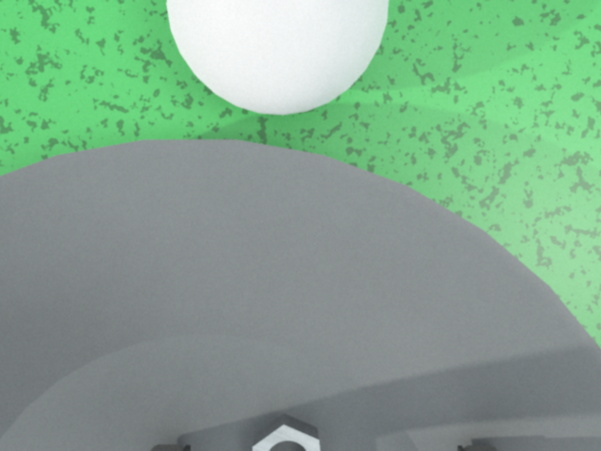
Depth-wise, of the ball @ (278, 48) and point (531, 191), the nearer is the ball @ (278, 48).
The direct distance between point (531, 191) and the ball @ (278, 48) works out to 81 mm.
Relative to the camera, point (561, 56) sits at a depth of 170 mm.
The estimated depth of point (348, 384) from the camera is 171 mm.
